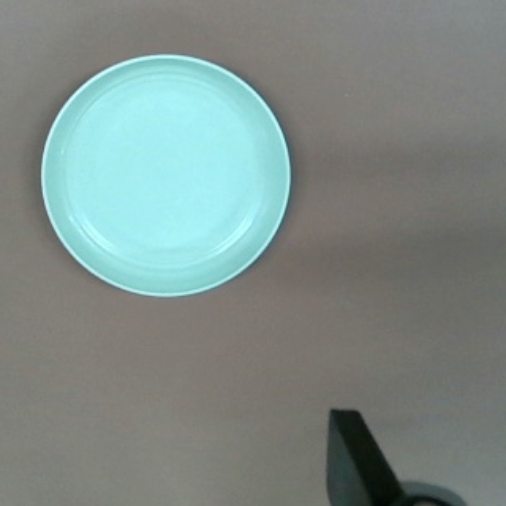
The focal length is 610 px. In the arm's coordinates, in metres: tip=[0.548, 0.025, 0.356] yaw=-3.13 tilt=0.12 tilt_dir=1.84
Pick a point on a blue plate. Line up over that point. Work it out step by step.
Blue plate: pixel (166, 173)
Spot straight below the gripper: (162, 173)
Error right in the image ~ 0.004 m
Error up in the image ~ 0.000 m
Image right, in the arm's axes = (cos(yaw), sin(yaw)) = (cos(-3.13), sin(-3.13)) = (-1.000, -0.012)
Image up, in the arm's axes = (-sin(yaw), cos(yaw)) = (0.012, -1.000)
Move = error right * image right + error up * image up = 0.004 * (-1.000, -0.012) + 0.000 * (0.012, -1.000) = (-0.004, 0.000) m
New position = tip + move = (0.548, 0.025) + (-0.004, 0.000) = (0.544, 0.025) m
Distance to move = sqrt((-0.004)**2 + 0.000**2) = 0.004 m
Lined up already (within 0.02 m)? 0.004 < 0.02, so yes
